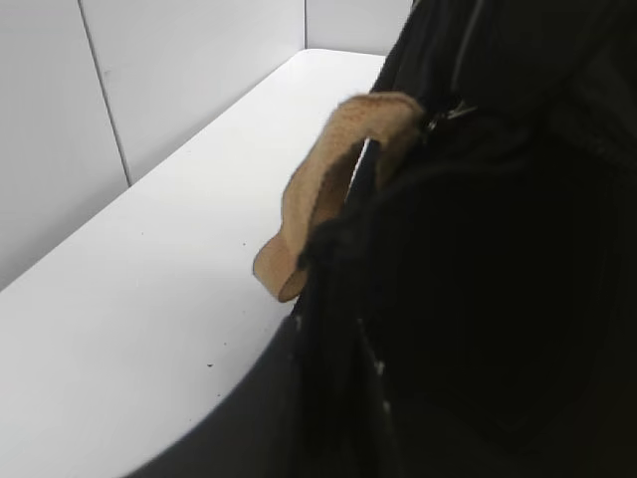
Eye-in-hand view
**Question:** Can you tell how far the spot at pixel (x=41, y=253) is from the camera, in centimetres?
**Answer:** 40.2 centimetres

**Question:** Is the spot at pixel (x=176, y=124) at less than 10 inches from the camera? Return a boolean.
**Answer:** false

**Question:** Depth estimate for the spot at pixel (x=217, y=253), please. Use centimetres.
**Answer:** 39.2 centimetres

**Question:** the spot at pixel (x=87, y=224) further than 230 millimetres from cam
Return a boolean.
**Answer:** true

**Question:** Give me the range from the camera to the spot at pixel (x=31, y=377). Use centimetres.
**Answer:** 29.8 centimetres

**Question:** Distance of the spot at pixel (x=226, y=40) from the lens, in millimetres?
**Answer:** 598 millimetres

